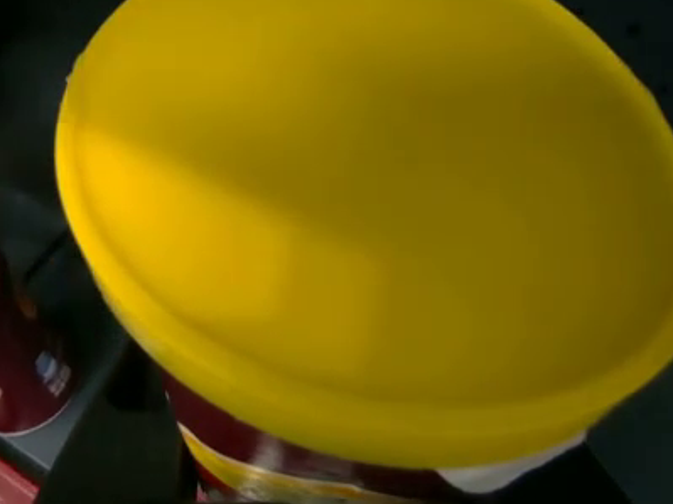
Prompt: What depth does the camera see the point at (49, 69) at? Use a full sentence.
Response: In this image, the depth of the point at (49, 69) is roughly 437 mm.

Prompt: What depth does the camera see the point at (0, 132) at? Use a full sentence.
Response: In this image, the depth of the point at (0, 132) is roughly 393 mm.

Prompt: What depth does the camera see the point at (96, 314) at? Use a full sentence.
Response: In this image, the depth of the point at (96, 314) is roughly 311 mm.

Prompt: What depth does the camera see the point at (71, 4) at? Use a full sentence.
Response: In this image, the depth of the point at (71, 4) is roughly 433 mm.

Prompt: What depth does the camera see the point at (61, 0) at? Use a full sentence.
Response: In this image, the depth of the point at (61, 0) is roughly 438 mm.

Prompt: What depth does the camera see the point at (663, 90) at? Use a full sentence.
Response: In this image, the depth of the point at (663, 90) is roughly 298 mm.

